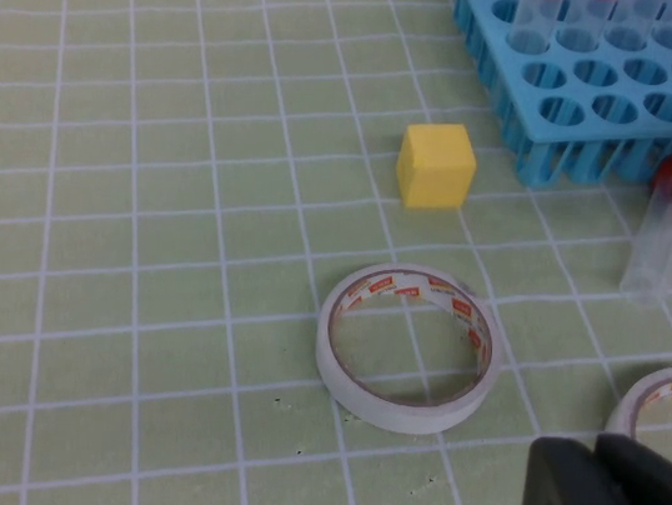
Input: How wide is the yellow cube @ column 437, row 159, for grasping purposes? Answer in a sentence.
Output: In reality, the yellow cube @ column 437, row 159 is 2 inches wide.
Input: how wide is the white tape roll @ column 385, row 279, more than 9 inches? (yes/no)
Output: No.
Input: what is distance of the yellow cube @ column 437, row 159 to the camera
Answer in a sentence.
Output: Along the camera's viewing axis, the yellow cube @ column 437, row 159 is 18 inches out.
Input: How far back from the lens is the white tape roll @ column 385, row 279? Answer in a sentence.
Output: The white tape roll @ column 385, row 279 sits 17 inches from the camera.
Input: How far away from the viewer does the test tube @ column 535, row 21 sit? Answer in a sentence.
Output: The depth of the test tube @ column 535, row 21 is 19 inches.
